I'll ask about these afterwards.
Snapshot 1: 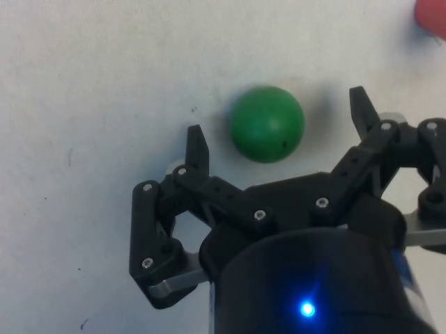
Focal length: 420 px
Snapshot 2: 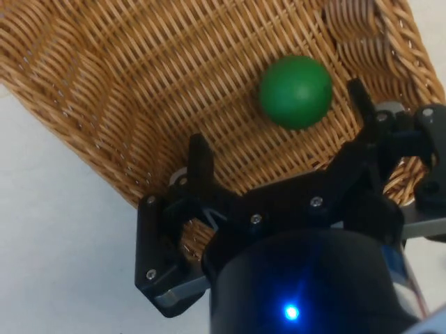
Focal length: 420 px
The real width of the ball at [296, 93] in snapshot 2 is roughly 0.04 m.
